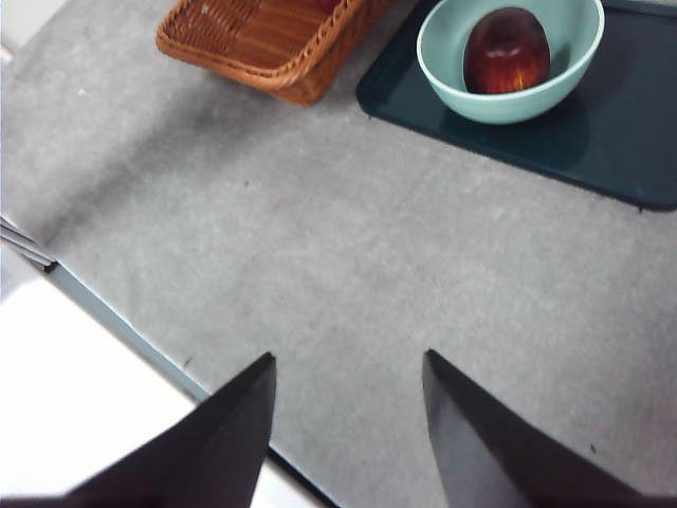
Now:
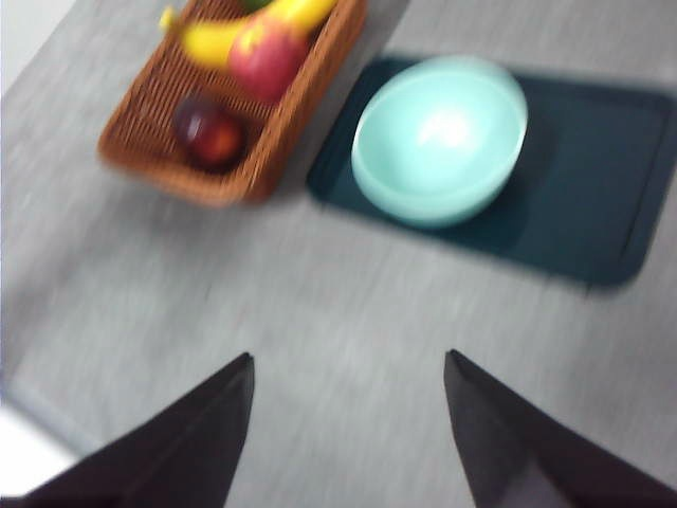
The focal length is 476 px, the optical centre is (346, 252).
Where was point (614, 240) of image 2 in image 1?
out of view
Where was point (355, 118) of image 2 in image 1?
[416, 27]
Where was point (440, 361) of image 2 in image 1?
[473, 263]
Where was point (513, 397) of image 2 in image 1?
on the gripper
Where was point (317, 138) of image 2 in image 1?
[375, 48]
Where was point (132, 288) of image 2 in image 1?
[173, 176]
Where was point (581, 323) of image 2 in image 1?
[629, 235]
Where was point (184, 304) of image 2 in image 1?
[222, 193]
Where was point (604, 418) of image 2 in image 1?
[641, 327]
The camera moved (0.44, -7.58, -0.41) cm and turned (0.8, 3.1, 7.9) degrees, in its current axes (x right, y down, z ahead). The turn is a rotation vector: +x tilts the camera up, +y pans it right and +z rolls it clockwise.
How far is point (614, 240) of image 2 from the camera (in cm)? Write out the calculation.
Same point in image 1: out of view, so can't triangulate
Depth ≈ 32.4 cm
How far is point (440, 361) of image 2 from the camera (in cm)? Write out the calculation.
Same point in image 1: (473, 263)
Lens distortion: small
With the camera's turn undone = (473, 263) rotated by (-0.8, -3.1, -7.9) degrees = (447, 254)
Parallax in y = 254 − 361 = -107 px
Pixels from centre = 254 − 252 = 2 px
Depth = (focal length × move down − pixels from centre × move ahead) ÷ parallax = (476 × (-7.58) − 2 × (-0.41)) ÷ (-107) = (-3608.08 − (-0.82)) ÷ (-107) = -3607.26 ÷ (-107) = 33.7 cm
